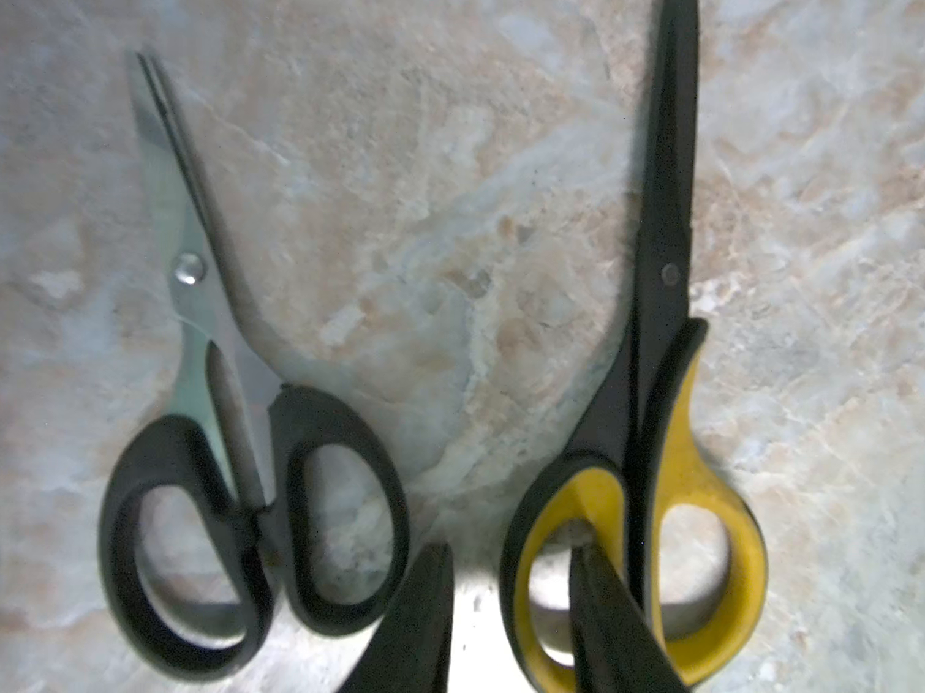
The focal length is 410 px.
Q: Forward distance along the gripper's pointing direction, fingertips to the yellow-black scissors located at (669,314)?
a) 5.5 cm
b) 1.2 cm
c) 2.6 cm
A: c)
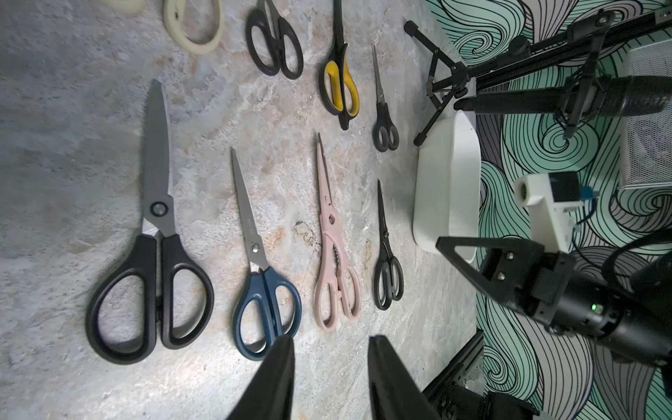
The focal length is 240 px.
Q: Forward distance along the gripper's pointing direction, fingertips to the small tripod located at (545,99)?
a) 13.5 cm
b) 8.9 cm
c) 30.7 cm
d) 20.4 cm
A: c)
